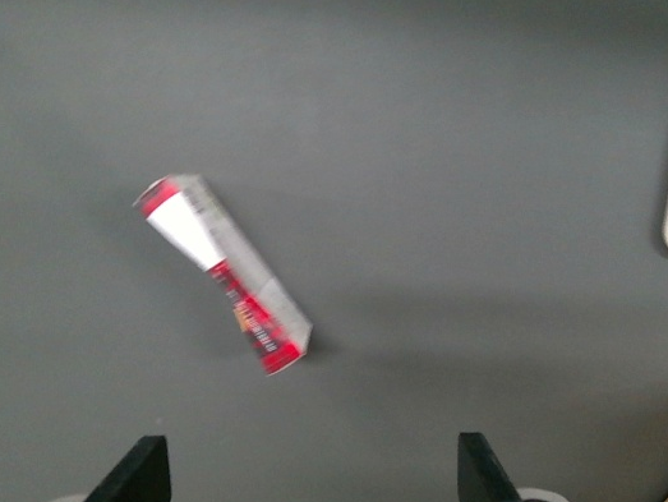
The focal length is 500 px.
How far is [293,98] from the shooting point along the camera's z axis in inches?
21.21

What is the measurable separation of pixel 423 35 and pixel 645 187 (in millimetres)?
290

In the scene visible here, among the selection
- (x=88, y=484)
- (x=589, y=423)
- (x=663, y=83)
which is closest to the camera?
(x=663, y=83)

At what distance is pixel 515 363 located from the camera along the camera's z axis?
22.54 inches

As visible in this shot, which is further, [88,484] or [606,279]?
[88,484]

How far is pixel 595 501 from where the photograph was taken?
59.6 centimetres

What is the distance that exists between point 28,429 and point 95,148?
36.6 centimetres

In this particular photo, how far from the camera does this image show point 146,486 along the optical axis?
130 millimetres

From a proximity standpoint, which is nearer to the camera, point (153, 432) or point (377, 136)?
point (377, 136)

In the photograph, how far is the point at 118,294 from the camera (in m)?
0.585

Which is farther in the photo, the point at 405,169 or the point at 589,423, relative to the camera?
the point at 589,423

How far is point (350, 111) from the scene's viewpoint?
1.764 feet

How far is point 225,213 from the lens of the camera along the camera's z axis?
1.838 ft

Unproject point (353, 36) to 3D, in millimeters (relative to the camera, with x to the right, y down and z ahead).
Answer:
(20, -222, 526)

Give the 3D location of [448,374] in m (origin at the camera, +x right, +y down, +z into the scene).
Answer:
(0.137, 0.148, 0.579)

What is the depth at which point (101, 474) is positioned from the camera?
0.625 m

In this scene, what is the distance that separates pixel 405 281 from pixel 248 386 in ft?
0.749

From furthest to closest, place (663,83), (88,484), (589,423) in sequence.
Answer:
(88,484) → (589,423) → (663,83)

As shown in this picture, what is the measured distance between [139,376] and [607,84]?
622 millimetres

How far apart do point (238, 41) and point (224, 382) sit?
385mm

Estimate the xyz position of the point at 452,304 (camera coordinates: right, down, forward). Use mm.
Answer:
(137, 62, 565)

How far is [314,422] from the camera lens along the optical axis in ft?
1.963

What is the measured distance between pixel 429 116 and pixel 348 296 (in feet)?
0.712
